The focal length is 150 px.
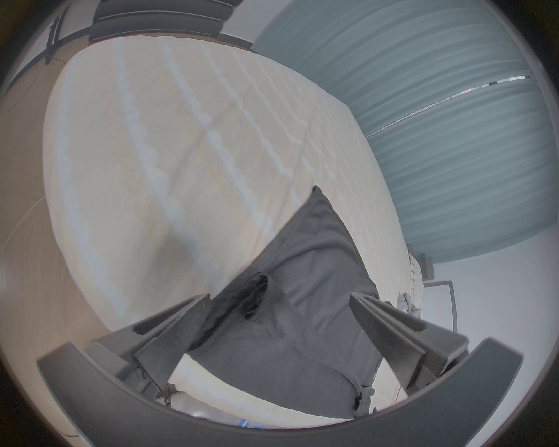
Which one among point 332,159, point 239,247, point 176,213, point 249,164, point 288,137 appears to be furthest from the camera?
point 332,159

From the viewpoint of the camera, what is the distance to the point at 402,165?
1084 mm

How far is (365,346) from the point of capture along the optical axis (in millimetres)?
277

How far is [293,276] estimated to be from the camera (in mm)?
177

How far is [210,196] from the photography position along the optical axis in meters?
0.139

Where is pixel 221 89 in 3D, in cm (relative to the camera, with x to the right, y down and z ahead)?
(-8.8, -20.8, 17.7)

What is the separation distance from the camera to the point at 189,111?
137 millimetres

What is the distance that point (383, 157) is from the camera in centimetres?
114.8

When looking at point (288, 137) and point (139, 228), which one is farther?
point (288, 137)

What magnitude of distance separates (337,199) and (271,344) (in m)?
0.291

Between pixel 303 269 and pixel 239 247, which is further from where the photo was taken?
pixel 303 269

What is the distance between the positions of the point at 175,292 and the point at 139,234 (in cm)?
5.4

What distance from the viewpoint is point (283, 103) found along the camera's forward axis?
11.05 inches

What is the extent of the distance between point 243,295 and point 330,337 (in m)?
0.176

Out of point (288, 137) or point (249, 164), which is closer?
point (249, 164)

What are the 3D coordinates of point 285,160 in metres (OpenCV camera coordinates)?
(0.011, -0.099, 0.228)

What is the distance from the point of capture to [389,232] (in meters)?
0.648

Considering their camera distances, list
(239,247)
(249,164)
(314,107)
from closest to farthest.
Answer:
(239,247) < (249,164) < (314,107)

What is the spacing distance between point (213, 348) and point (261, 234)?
123mm

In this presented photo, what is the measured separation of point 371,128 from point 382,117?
0.470 feet

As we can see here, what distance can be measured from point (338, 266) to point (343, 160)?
330mm

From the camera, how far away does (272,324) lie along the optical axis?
0.141 m

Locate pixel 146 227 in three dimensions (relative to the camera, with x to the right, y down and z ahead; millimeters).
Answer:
(-104, 3, 96)
